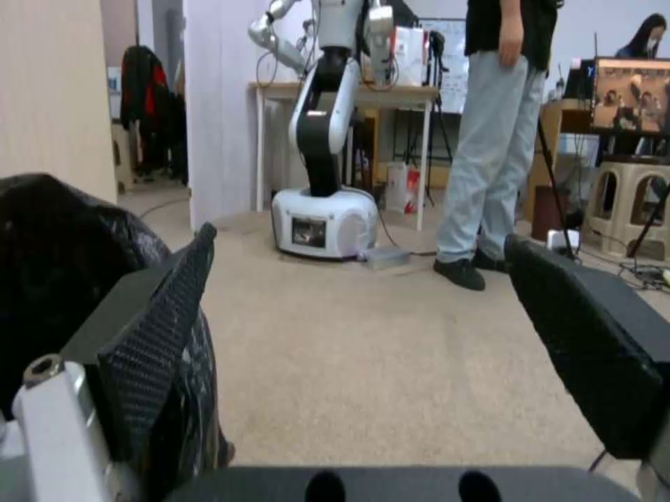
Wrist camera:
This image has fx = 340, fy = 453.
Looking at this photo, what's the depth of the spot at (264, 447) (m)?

I'd say 0.616m.

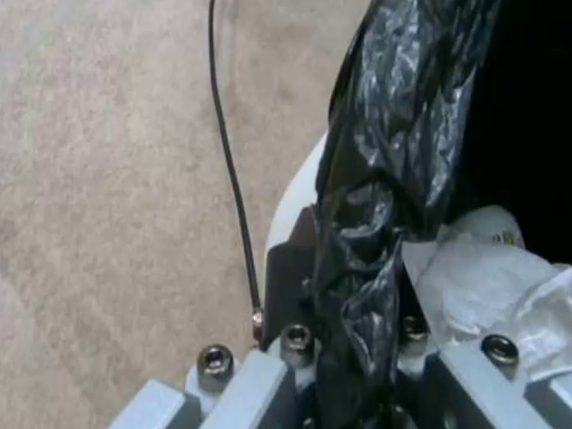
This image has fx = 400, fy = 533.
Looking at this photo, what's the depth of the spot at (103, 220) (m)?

I'd say 0.412m.

